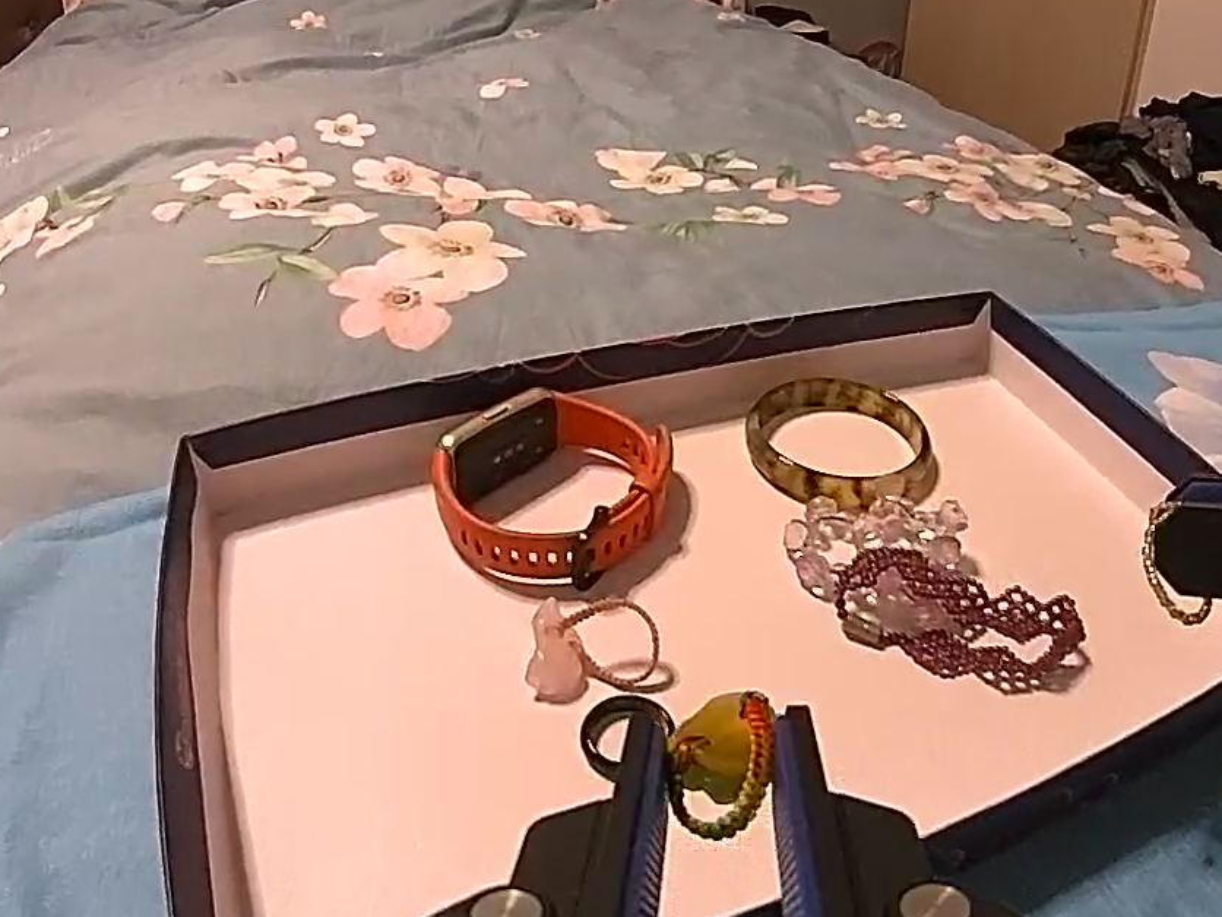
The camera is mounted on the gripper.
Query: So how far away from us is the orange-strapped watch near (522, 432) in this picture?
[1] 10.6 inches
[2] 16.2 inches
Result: 1
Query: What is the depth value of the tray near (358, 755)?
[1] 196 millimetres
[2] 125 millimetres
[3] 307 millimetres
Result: 1
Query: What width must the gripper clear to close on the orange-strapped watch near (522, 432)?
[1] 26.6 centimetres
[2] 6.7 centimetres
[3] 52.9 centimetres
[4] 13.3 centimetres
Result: 2
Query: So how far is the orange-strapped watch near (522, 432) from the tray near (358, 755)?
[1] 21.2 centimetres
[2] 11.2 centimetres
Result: 2
